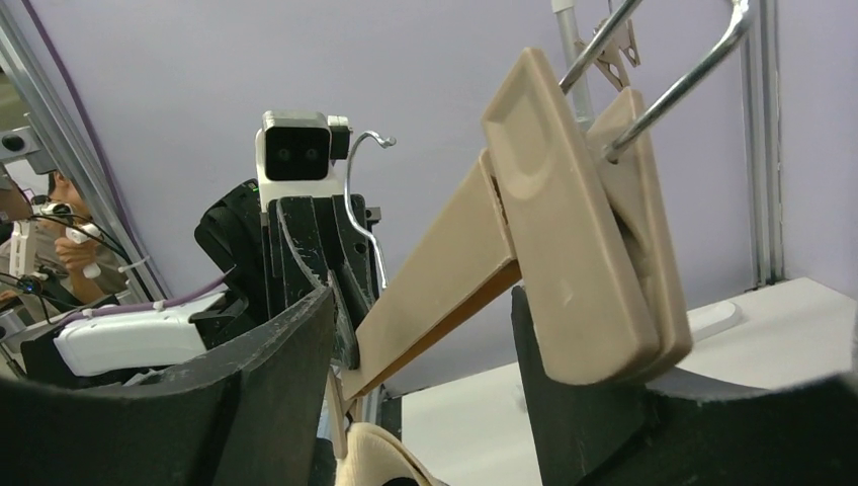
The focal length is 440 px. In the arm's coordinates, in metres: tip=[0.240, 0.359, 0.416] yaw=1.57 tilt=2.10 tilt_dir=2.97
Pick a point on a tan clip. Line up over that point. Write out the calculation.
Tan clip: at (578, 233)
Where the gripper would land: (422, 293)
Gap right in the picture ≈ 0.037 m
Gap up in the picture ≈ -0.070 m (measured parallel to the ground, though from here the point appears above the landing spot)
Picture right, in the arm's axes = (cos(yaw), sin(yaw)) = (cos(1.57), sin(1.57)) = (0.001, 1.000)
Picture up, in the arm's axes = (-sin(yaw), cos(yaw)) = (-1.000, 0.001)
Move = gap right × picture right + gap up × picture up = 0.037 × (0.001, 1.000) + (-0.070) × (-1.000, 0.001) = (0.070, 0.037) m
Goal = tip + move = (0.240, 0.359) + (0.070, 0.037) = (0.310, 0.396) m
Distance to move = √(0.070² + 0.037²) = 0.079 m
Lined up before the move (within 0.02 m)? 0.079 ≥ 0.02, so no
